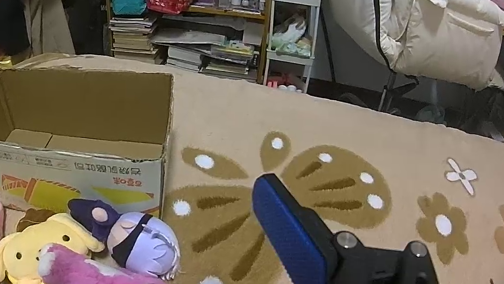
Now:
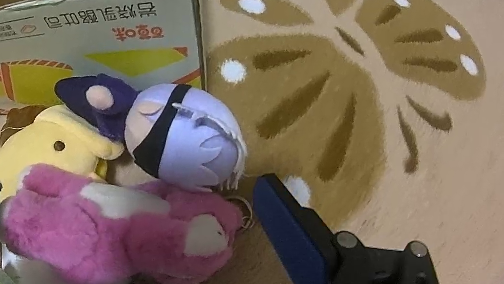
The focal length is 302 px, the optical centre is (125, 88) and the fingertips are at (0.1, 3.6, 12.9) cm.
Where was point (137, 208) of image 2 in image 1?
[117, 274]
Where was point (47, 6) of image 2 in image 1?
[79, 157]
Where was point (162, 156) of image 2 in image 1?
[131, 252]
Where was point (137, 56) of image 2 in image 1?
[123, 193]
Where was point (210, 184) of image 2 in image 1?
[157, 272]
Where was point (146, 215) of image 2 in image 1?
[124, 277]
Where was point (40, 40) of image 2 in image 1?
[66, 173]
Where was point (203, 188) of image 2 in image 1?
[152, 274]
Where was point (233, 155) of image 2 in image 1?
[172, 256]
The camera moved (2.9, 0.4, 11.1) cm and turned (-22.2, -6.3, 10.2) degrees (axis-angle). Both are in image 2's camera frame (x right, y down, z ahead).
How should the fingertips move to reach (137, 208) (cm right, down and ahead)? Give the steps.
In image 1: (117, 274)
Lens distortion: too large to triangulate
Depth ≈ 11.4 cm
Right of the camera ≈ 0.5 cm
Down from the camera ≈ 4.8 cm
Offset = (right, down, depth) − fingertips = (0.5, 4.8, 11.4) − (0.1, 3.6, 12.9) = (0.4, 1.2, -1.5) cm
Would closing now pinch that exact spot? yes
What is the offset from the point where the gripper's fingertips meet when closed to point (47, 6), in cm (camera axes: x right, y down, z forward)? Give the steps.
In image 1: (79, 157)
Lens distortion: small
Without the rotation = (79, 157) rotated by (22.2, 6.3, -10.2) degrees = (115, 43)
Parallax in x = 115 − 47 = 68 px
Pixels from centre = 115 − 125 = -10 px
Depth = (focal length × move right − pixels from centre × move ahead) ÷ parallax = (302 × 2.9 − (-10) × 11.1) ÷ 68 = (875.8 − (-111)) ÷ 68 = 986.8 ÷ 68 = 14.5 cm
Right of the camera ≈ -4.0 cm
Down from the camera ≈ -4.2 cm
Offset = (right, down, depth) − fingertips = (-4.0, -4.2, 14.5) − (0.1, 3.6, 12.9) = (-4.1, -7.8, 1.6) cm
Would closing now pinch that exact spot? no
